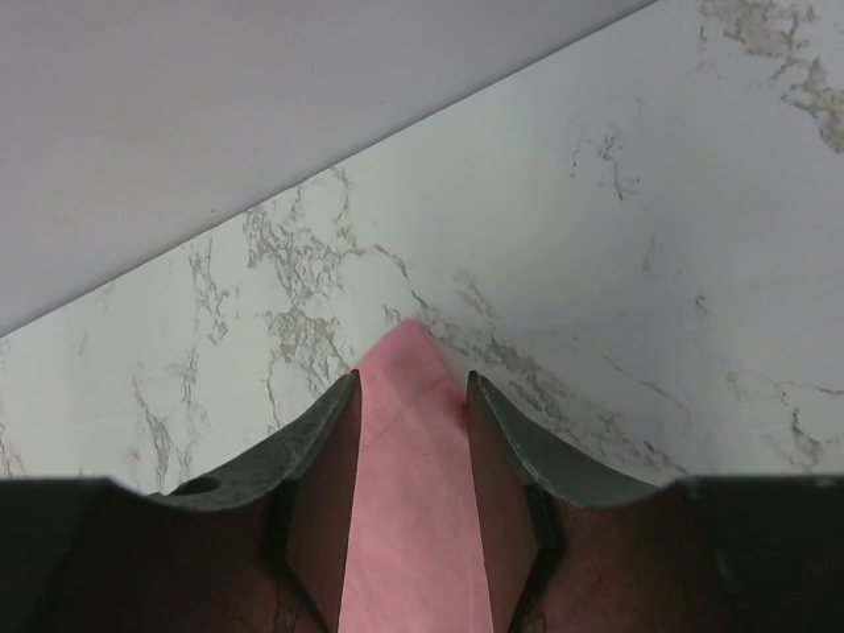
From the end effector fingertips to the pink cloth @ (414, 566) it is 59 mm.
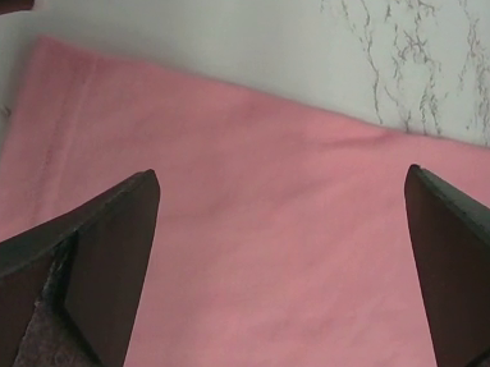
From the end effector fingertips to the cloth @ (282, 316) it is 128 mm.
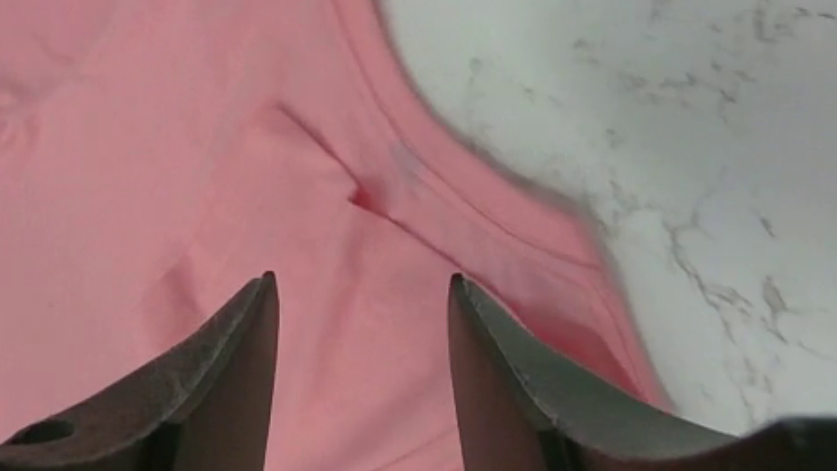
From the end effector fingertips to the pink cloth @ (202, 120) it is 220 mm.
